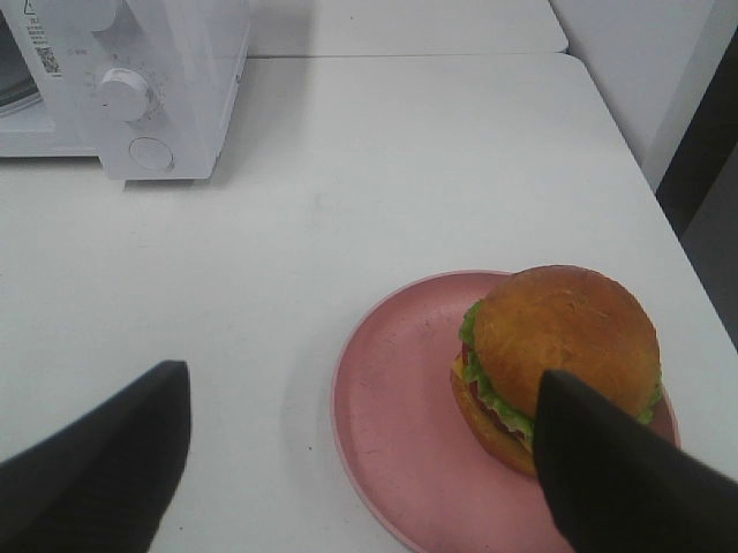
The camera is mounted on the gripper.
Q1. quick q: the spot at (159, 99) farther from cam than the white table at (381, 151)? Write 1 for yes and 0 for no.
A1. 0

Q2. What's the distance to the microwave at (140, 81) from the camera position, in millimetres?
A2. Estimated at 443 millimetres.

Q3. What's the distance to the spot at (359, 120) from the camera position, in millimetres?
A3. Its depth is about 599 millimetres.

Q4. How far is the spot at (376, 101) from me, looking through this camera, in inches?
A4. Roughly 24.4 inches from the viewpoint.

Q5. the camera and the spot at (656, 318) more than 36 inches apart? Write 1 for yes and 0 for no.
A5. 0

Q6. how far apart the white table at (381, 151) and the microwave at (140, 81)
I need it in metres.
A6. approx 0.223 metres

